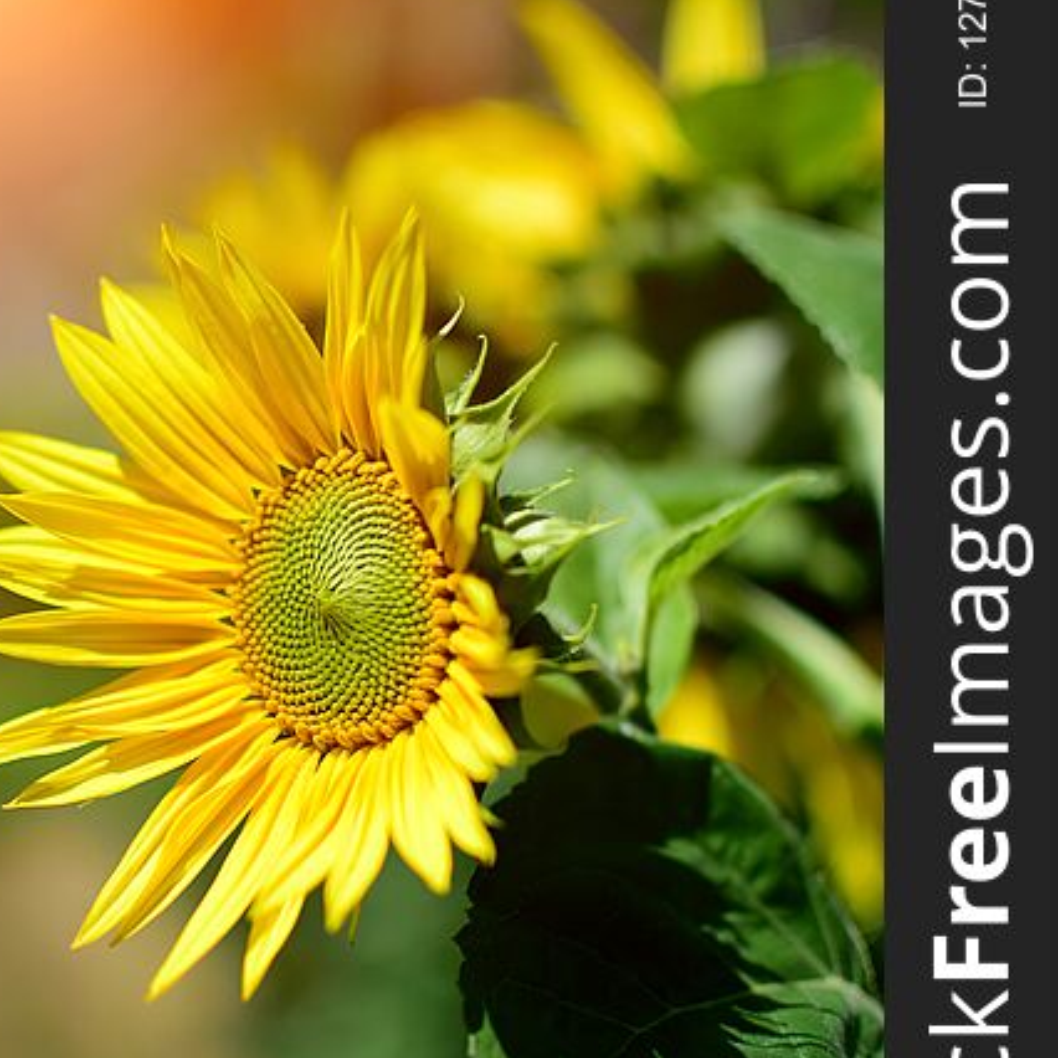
Q: Estimate the camera's range to the sunflower at (254, 599).
A: 61.6 cm
Q: What is the Euclidean distance between the yellow petal at (108, 714) and the sunflower at (254, 599)?
A: 4.3 cm
Q: Width across the green flower center disc at (343, 604), please.
A: 6.3 cm
Q: How far into the scene is the yellow petal at (108, 714), counting from the camera?
A: 59.7 cm
Q: Report the depth value at the green flower center disc at (343, 604).
A: 60.2 cm
